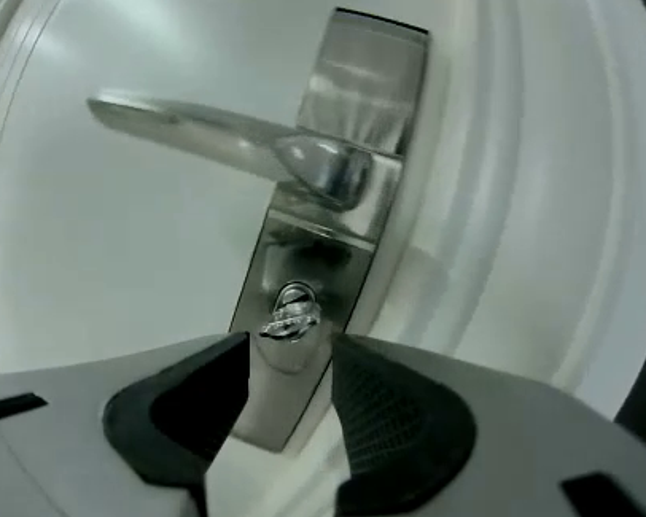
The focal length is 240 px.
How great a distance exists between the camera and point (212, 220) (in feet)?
0.50

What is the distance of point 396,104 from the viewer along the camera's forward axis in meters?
0.13

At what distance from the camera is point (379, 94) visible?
0.417 ft

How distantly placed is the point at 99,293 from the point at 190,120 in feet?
0.63

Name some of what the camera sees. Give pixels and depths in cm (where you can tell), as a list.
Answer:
- key (290, 317)
- lever handle (220, 139): 7.5 cm
- white door (75, 242): 15.2 cm

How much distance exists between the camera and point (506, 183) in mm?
112

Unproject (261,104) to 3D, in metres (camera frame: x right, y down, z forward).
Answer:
(-0.039, -0.104, 0.137)

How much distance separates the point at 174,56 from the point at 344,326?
0.789ft

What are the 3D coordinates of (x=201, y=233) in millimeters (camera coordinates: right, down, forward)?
(-84, -16, 152)

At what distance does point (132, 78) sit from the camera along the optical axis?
5.03 inches

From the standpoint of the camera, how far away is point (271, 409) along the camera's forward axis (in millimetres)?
164

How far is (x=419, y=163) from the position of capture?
135 millimetres

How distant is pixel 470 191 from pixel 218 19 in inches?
8.67

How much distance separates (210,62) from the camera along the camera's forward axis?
129mm

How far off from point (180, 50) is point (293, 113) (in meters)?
0.12
